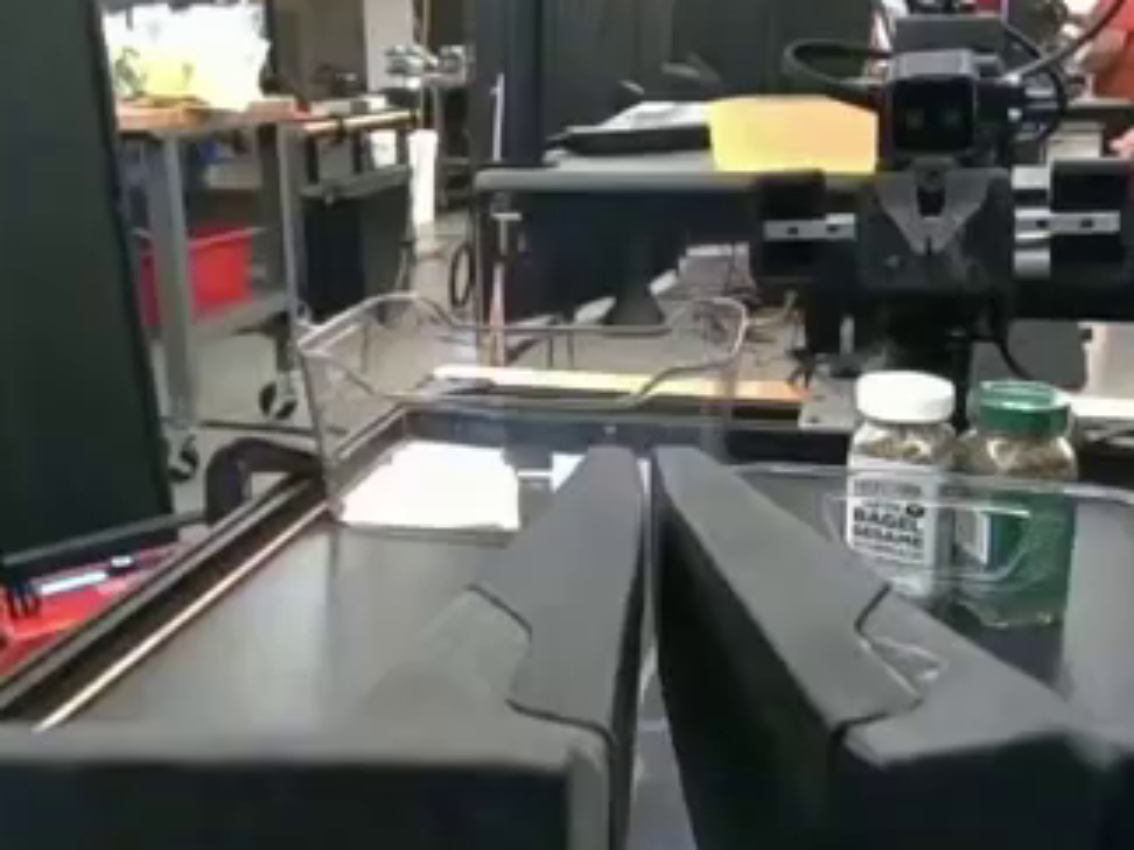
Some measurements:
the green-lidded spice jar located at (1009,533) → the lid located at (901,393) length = 7.7 cm
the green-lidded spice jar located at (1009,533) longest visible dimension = 11.0 cm
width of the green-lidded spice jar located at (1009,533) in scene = 4.3 cm
